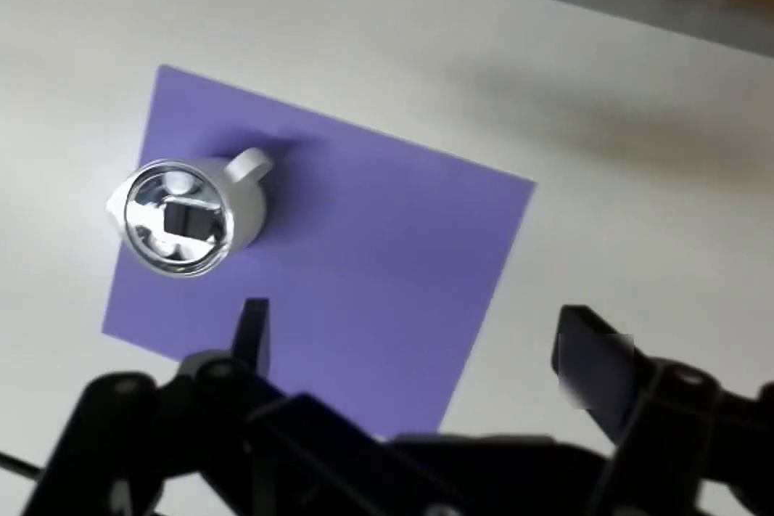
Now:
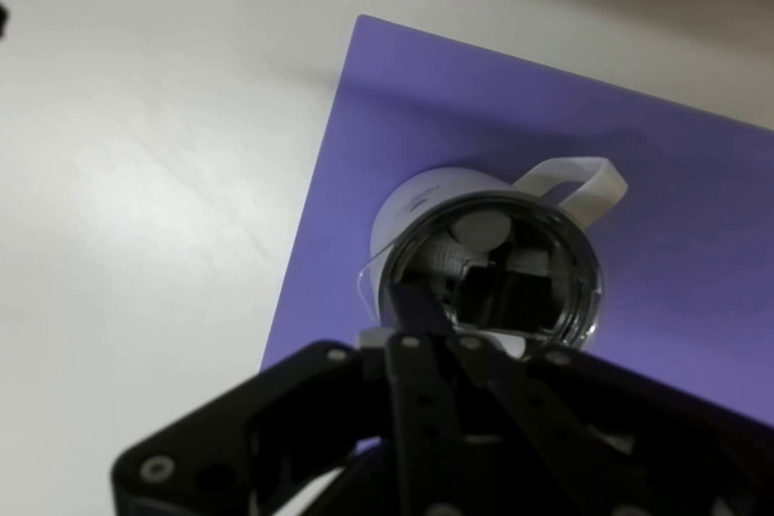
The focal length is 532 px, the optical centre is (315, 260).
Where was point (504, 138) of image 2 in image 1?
[252, 139]
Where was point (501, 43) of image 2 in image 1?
[246, 80]
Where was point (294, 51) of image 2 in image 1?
[127, 81]
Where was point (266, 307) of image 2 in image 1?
[113, 243]
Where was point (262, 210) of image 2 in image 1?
[110, 178]
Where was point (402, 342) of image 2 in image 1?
on the gripper
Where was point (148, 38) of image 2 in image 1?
[42, 70]
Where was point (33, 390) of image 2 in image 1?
out of view
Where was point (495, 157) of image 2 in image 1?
hidden
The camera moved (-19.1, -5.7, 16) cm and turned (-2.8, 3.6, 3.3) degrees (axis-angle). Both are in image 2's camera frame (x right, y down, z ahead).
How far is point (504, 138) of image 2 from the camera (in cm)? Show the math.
Match in image 1: (252, 139)
Lens distortion: small
With the camera's turn undone = (252, 139) rotated by (2.8, -3.6, -3.3) degrees = (209, 115)
Parallax in x = 209 - 504 = -295 px
Pixels from centre = 209 - 315 = -106 px
Depth = (focal length * move right - pixels from centre * move ahead) / parallax = (532 * (-19.1) - (-106) * 16) / (-295) = (-10161.2 - (-1696)) / (-295) = -8465.2 / (-295) = 28.7 cm
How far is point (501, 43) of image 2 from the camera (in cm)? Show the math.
Match in image 1: (246, 80)
Lens distortion: small
With the camera's turn undone = (246, 80) rotated by (2.8, -3.6, -3.3) degrees = (199, 54)
Parallax in x = 199 - 501 = -302 px
Pixels from centre = 199 - 315 = -116 px
Depth = (focal length * move right - pixels from centre * move ahead) / parallax = (532 * (-19.1) - (-116) * 16) / (-302) = (-10161.2 - (-1856)) / (-302) = -8305.2 / (-302) = 27.5 cm
